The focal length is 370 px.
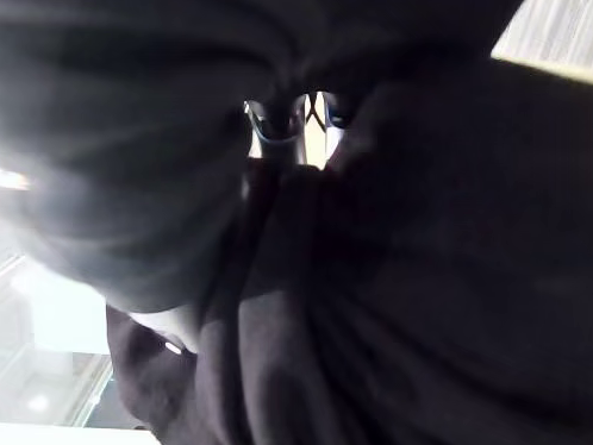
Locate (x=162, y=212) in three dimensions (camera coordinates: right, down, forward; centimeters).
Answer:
(-2.4, -0.2, 6.8)

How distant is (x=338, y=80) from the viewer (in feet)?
0.28

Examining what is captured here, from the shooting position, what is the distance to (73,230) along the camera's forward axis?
0.07 meters

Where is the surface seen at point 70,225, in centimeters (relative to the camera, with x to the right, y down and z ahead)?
(-4.1, 0.1, 6.7)

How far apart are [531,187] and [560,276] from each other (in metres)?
0.02

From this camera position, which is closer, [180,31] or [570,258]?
[180,31]

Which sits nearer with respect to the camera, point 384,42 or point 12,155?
point 12,155

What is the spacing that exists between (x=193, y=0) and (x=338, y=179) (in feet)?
0.15

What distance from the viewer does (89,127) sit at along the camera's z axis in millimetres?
56

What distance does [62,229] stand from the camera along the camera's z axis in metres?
0.07

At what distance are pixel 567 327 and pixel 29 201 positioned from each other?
0.10 metres

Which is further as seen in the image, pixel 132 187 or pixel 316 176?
pixel 316 176

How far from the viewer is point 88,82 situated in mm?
53

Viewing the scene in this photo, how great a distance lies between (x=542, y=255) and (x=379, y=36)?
2.17 inches

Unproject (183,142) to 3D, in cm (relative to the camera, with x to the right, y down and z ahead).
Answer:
(-1.9, -1.3, 6.3)

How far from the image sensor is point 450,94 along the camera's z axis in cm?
8.0

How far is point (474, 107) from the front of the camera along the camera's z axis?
0.259 ft

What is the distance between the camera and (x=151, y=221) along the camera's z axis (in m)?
0.07

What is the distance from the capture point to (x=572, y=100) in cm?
7.5

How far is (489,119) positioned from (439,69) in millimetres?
14

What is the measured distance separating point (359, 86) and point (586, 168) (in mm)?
47
